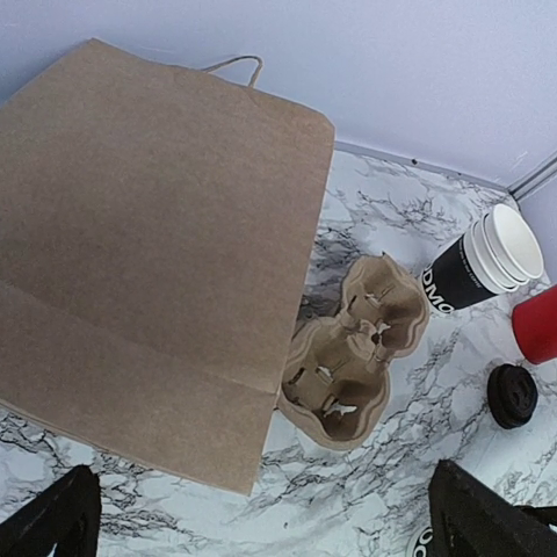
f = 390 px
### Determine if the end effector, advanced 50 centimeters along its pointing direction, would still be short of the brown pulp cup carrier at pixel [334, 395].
no

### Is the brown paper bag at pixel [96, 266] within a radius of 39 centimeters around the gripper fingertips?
yes

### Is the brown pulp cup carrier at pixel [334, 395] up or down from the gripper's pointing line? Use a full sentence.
In the gripper's frame, the vertical direction toward the brown pulp cup carrier at pixel [334, 395] is down.

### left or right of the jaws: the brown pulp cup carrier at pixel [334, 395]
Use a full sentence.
Aligning the TCP with the brown pulp cup carrier at pixel [334, 395] requires a shift to the right.

